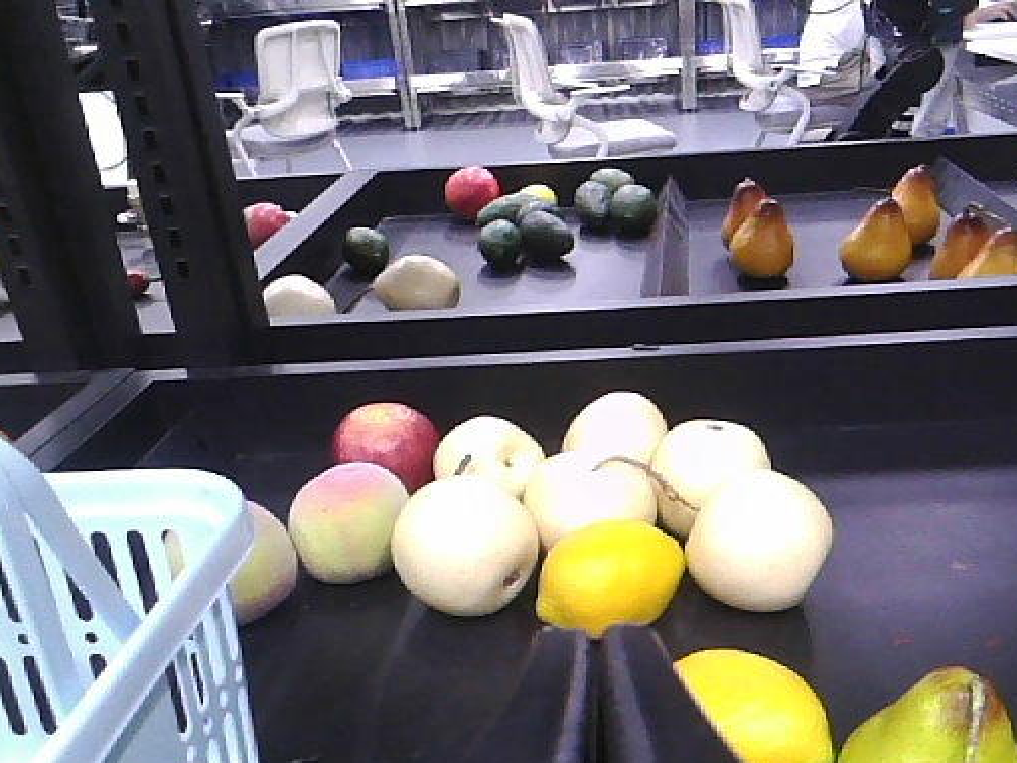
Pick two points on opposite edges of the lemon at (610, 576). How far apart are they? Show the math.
Actual size ≈ 7.5 cm
Edges: (545, 558), (673, 595)
Size in the image = √((673 - 545)² + (595 - 558)²) = 133 px
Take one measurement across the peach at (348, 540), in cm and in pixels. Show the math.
Actual size ≈ 7.7 cm
Edges: (348, 464), (348, 582)
Size in the image = 582 - 464 = 118 px
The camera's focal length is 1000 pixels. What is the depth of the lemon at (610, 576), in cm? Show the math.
Depth = focal length × actual size / size in the image = 1000 × 7.5 / 133 = 56.4 cm
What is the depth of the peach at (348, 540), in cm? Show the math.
Depth = focal length × actual size / size in the image = 1000 × 7.7 / 118 = 65.3 cm
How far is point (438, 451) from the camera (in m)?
0.68
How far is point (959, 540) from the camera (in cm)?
64.0
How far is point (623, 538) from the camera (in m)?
0.56
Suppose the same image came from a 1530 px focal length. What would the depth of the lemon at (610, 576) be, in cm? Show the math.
Depth = focal length × actual size / size in the image = 1530 × 7.5 / 133 = 86.3 cm
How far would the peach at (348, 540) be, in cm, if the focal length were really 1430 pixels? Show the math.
Depth = focal length × actual size / size in the image = 1430 × 7.7 / 118 = 93.3 cm
